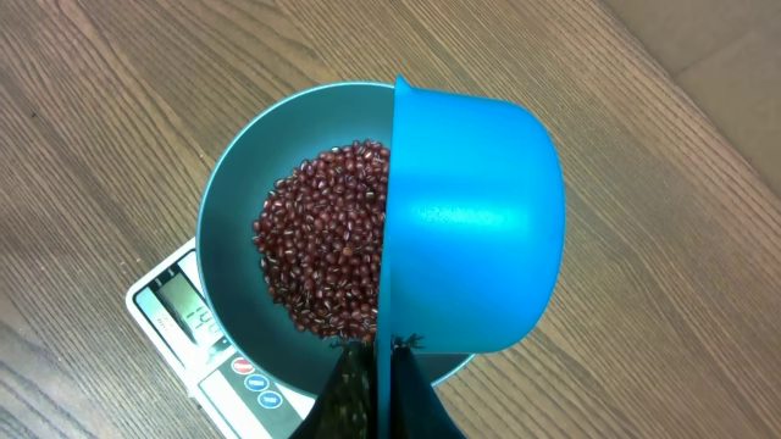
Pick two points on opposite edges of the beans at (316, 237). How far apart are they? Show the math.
Physical size ≈ 11.3 cm
Edges: (309, 331), (324, 151)
Apparent size = sqrt((324 - 309)^2 + (331 - 151)^2) = 181 px
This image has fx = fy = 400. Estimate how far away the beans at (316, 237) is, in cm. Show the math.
Distance from the camera = focal length * physical size / apparent size = 400 * 11.3 / 181 = 25.0 cm
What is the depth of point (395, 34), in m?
0.336
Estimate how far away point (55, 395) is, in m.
0.262
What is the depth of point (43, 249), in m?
0.274
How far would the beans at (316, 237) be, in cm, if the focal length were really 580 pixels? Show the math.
Distance from the camera = focal length * physical size / apparent size = 580 * 11.3 / 181 = 36.2 cm
